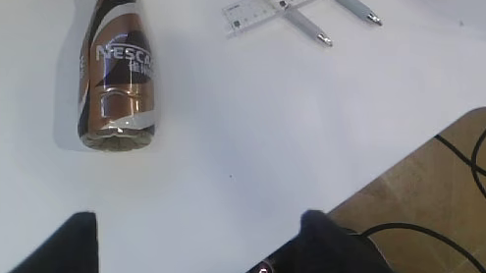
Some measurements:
If the bottle near (116, 122) were nudged slightly to the left from the camera's view, would the bottle near (116, 122) and the ruler near (246, 14) end up further apart or closer together? Answer: Further apart
From the camera's view, the space between the bottle near (116, 122) and the ruler near (246, 14) lies on which side of the ruler near (246, 14), right or left? Answer: Left
Trimming the picture strip by strip from its bottom, does the ruler near (246, 14) survive longer than the bottle near (116, 122)? Answer: Yes
